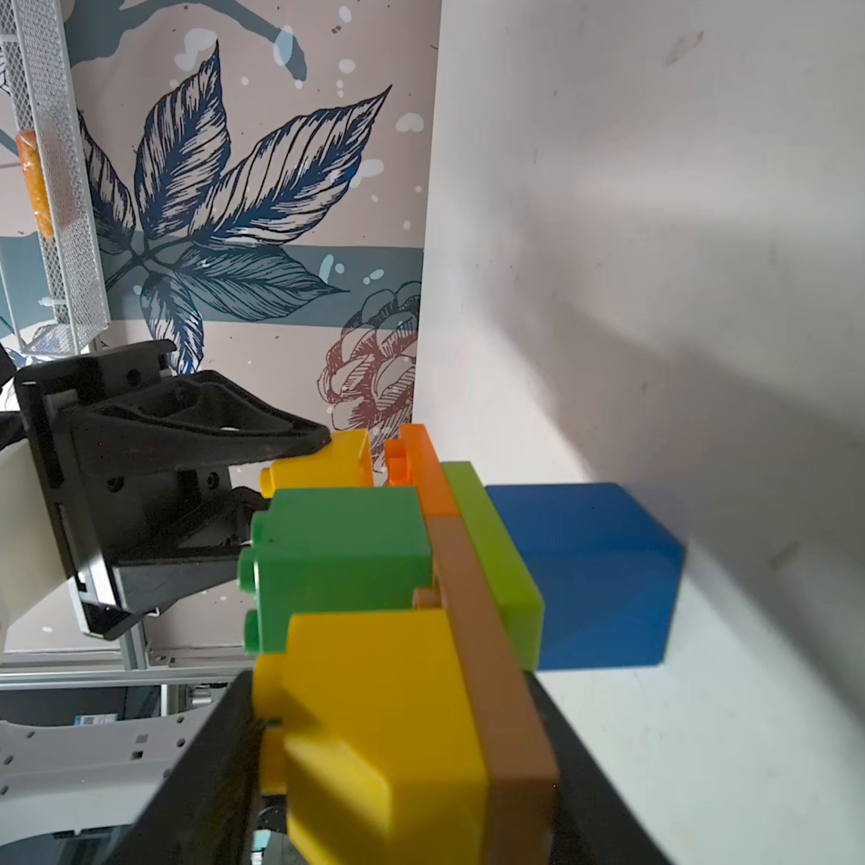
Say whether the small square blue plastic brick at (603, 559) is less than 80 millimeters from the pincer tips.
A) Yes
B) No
A) Yes
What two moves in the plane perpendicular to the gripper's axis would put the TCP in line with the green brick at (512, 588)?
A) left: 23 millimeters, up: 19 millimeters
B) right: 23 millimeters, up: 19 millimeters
B) right: 23 millimeters, up: 19 millimeters
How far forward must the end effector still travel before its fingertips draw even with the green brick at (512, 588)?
6 millimeters
